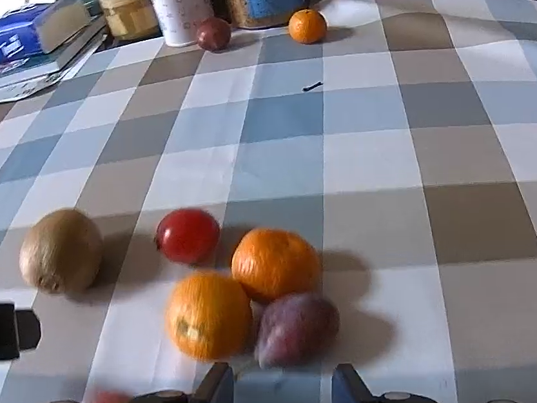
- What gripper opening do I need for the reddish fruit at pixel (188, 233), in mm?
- 36 mm.
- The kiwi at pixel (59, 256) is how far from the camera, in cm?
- 25.6 cm.
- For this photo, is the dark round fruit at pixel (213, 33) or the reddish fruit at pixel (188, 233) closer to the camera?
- The reddish fruit.
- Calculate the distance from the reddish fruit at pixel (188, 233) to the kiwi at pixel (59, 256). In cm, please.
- 7.7 cm.
